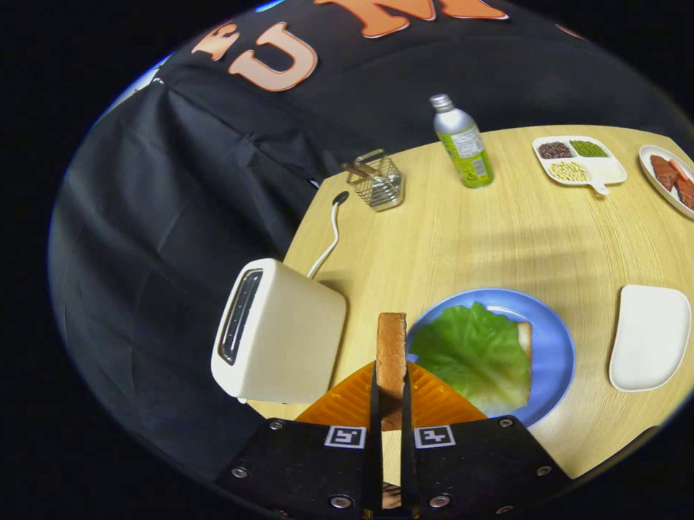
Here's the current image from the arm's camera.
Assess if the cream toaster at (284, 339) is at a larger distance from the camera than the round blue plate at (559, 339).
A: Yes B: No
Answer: A
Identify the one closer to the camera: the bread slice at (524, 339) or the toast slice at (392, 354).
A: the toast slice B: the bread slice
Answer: A
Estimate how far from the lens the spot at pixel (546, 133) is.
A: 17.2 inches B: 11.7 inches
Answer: B
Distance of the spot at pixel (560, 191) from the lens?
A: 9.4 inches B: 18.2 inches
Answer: A
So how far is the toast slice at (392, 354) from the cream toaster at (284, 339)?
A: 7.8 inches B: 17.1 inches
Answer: A
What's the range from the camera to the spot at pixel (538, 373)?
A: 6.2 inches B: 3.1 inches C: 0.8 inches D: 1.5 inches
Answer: A
